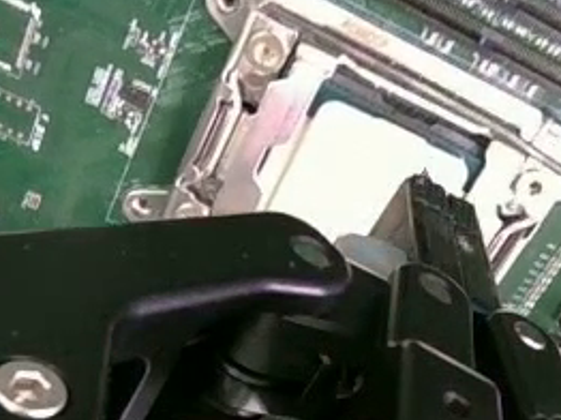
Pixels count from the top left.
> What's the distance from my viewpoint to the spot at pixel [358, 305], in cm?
11.7
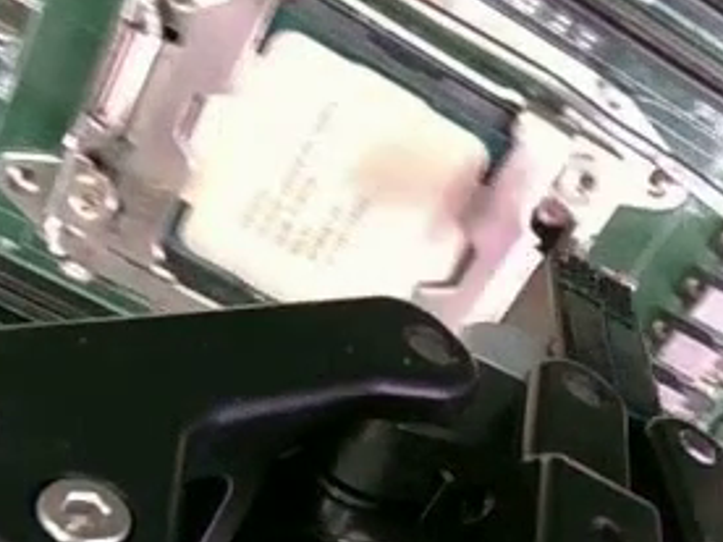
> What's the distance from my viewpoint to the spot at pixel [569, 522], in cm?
8.8
